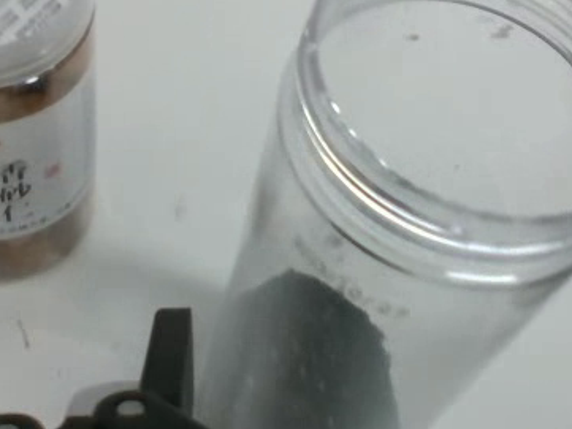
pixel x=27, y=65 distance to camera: 22.8 centimeters
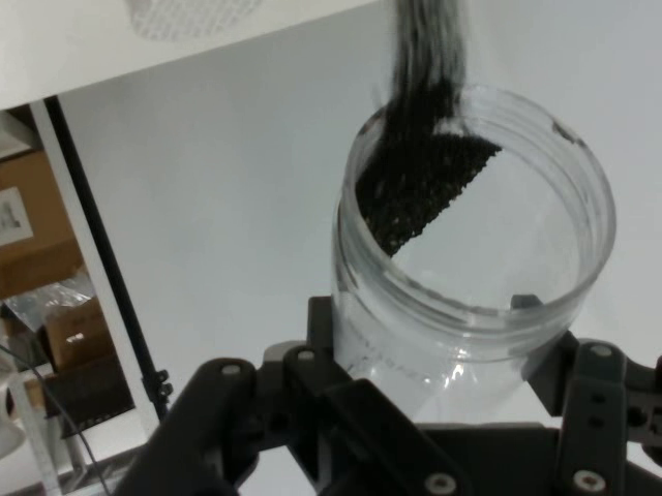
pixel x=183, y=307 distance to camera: 100.6 centimeters
